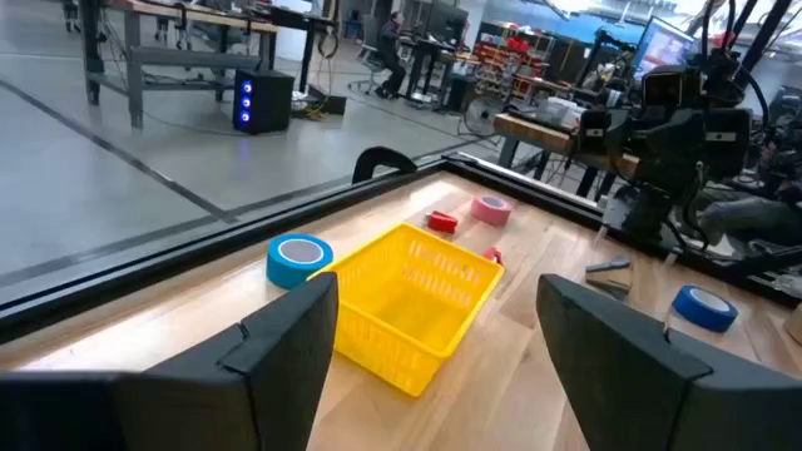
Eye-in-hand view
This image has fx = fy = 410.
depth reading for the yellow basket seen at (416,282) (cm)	40.7
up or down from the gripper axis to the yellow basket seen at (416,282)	down
